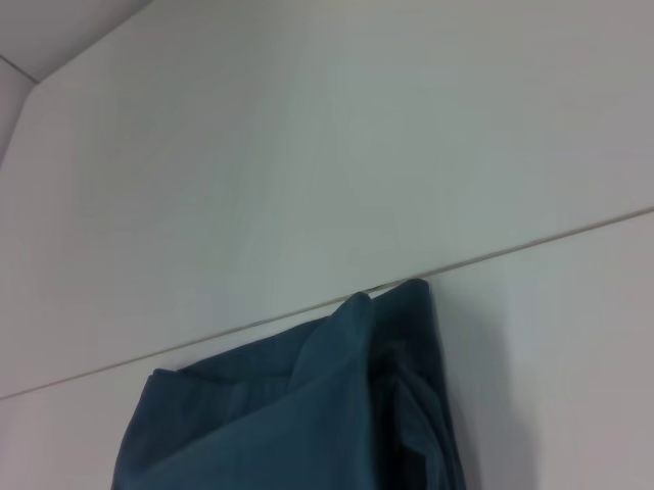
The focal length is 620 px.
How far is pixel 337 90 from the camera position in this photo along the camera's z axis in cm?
57.5

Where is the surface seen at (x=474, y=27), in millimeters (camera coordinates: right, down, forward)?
(114, -178, 505)

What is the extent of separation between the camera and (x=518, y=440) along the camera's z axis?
0.334m

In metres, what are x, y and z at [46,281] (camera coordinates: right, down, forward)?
(-0.341, 0.041, 0.742)

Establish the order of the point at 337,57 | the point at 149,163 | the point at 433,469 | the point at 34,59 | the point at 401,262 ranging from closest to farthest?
the point at 433,469 < the point at 401,262 < the point at 337,57 < the point at 149,163 < the point at 34,59

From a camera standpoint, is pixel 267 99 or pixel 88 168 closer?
pixel 267 99

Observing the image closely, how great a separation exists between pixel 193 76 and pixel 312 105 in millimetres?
240

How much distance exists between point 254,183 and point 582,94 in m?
0.297

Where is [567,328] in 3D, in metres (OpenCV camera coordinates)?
(0.130, 0.045, 0.346)

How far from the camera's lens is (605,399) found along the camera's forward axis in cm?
31.8

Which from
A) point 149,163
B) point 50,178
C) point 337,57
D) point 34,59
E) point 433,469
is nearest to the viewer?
point 433,469

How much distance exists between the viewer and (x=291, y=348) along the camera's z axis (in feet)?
1.504

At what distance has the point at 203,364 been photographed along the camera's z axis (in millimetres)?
507

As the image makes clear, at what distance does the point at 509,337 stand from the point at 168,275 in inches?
13.92

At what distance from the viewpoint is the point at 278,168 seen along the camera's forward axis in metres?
0.572

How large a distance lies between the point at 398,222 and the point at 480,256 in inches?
3.04

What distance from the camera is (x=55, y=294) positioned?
2.342ft

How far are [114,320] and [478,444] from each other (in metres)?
0.406

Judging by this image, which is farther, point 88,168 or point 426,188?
point 88,168

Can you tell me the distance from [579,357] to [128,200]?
1.776 ft

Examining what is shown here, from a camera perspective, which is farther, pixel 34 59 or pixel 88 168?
pixel 34 59

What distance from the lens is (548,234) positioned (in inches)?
14.96

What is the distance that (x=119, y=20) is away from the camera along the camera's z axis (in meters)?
0.989
